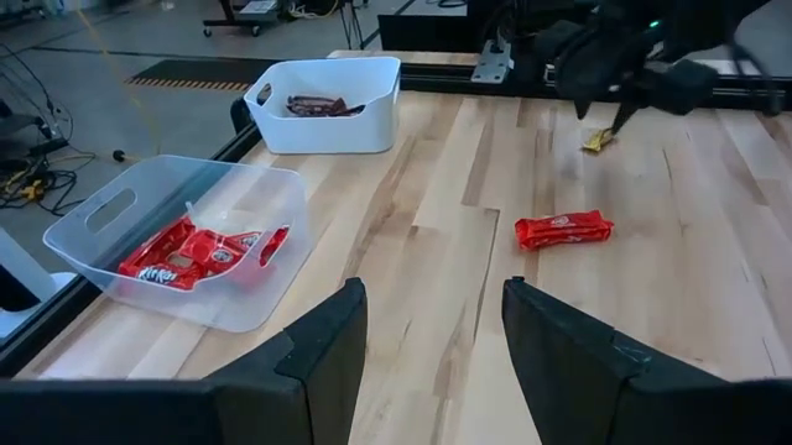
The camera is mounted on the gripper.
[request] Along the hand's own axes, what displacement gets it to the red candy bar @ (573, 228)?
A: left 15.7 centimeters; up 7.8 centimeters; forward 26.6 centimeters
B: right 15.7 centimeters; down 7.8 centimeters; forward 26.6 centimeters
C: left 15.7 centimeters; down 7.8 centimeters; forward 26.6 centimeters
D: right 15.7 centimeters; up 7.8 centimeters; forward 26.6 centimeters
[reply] B
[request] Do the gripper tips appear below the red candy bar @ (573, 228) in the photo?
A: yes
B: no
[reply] A
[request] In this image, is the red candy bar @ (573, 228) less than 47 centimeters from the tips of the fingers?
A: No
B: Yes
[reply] B
